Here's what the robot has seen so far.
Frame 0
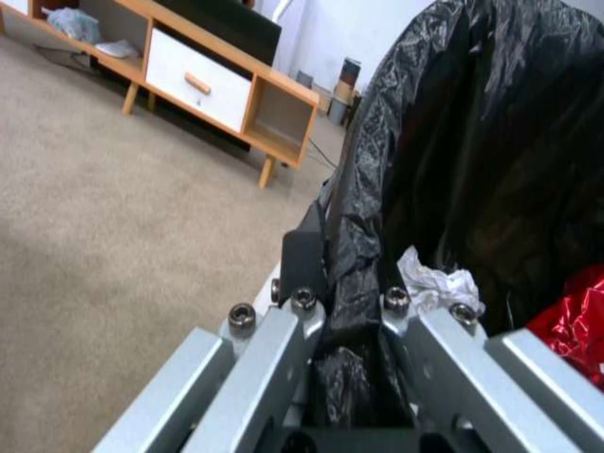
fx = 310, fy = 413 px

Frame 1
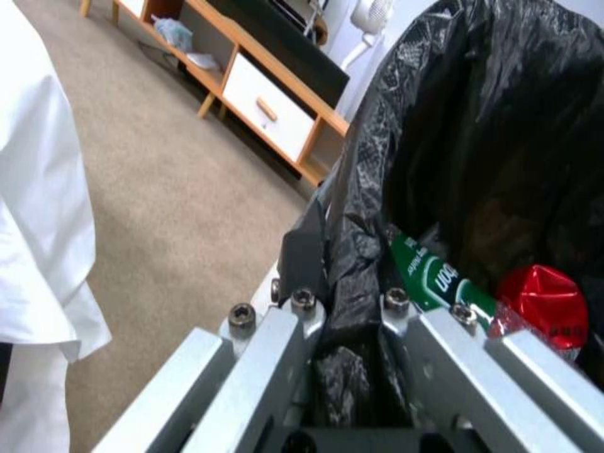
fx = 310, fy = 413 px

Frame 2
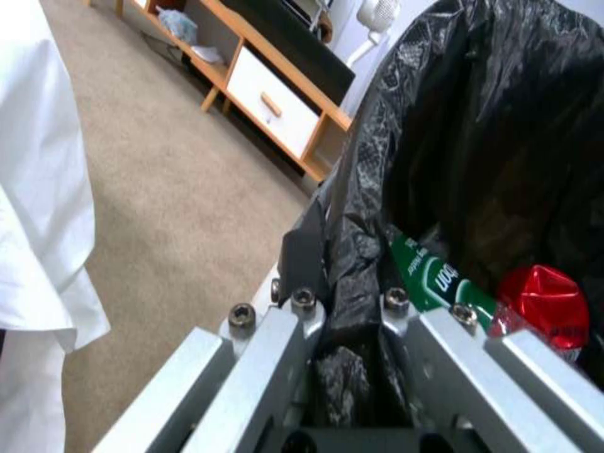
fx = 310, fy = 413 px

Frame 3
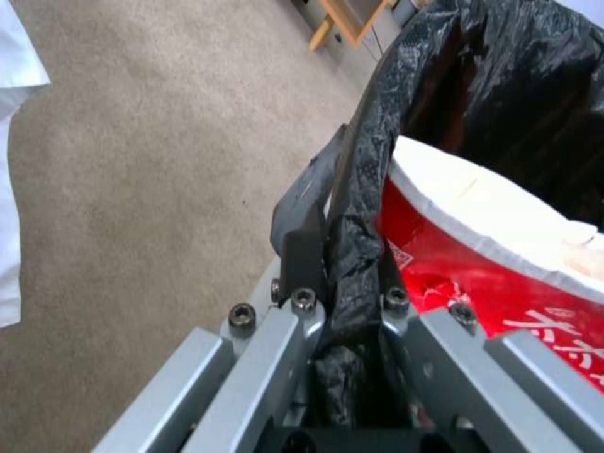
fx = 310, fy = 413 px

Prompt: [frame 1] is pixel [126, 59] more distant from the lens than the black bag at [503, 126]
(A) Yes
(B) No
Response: (A) Yes

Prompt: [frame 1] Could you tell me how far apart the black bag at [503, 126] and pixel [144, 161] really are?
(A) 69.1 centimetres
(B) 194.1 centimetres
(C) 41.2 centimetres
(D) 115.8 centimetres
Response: (D) 115.8 centimetres

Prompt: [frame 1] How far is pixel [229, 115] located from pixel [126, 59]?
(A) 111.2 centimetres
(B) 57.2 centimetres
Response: (B) 57.2 centimetres

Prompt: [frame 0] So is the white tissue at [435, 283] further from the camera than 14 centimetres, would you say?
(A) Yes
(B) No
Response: (A) Yes

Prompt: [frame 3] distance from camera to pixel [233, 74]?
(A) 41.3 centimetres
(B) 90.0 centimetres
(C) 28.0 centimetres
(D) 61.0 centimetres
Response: (B) 90.0 centimetres

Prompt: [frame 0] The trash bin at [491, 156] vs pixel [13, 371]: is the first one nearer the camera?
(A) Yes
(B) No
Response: (A) Yes

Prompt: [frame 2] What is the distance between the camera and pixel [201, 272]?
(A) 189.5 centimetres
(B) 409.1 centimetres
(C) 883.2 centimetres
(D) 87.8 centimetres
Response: (D) 87.8 centimetres

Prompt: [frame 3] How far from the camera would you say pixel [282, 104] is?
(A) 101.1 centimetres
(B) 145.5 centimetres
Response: (A) 101.1 centimetres

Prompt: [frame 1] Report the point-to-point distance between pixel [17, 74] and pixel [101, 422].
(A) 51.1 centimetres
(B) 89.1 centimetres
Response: (A) 51.1 centimetres

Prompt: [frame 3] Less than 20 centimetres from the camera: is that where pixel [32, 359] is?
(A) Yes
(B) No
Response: (B) No

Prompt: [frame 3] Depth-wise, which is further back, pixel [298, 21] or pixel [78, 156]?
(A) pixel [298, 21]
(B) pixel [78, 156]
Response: (A) pixel [298, 21]

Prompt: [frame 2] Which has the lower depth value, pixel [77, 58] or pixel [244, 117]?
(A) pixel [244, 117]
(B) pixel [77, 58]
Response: (B) pixel [77, 58]

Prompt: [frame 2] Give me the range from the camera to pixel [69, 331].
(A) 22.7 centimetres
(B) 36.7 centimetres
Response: (A) 22.7 centimetres

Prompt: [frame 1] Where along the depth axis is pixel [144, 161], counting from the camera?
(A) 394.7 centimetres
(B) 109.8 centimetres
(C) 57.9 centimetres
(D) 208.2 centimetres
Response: (B) 109.8 centimetres

